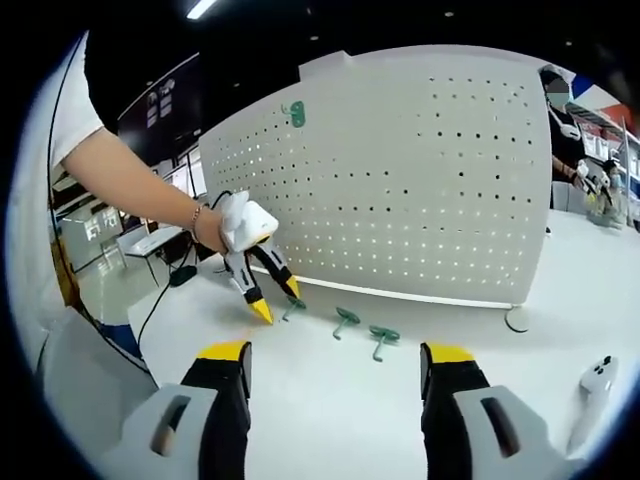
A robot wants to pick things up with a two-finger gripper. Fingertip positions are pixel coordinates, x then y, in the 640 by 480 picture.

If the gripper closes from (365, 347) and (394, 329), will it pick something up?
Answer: Yes

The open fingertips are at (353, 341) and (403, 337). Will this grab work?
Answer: No

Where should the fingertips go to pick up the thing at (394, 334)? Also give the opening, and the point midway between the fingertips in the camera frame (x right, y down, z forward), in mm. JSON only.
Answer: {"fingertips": [[358, 351], [399, 326]], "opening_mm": 73, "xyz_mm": [66, 126, 263]}

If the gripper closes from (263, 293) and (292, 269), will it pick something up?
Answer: No

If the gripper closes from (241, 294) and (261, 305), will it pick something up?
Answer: Yes

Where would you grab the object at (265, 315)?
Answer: [[235, 310], [269, 283]]

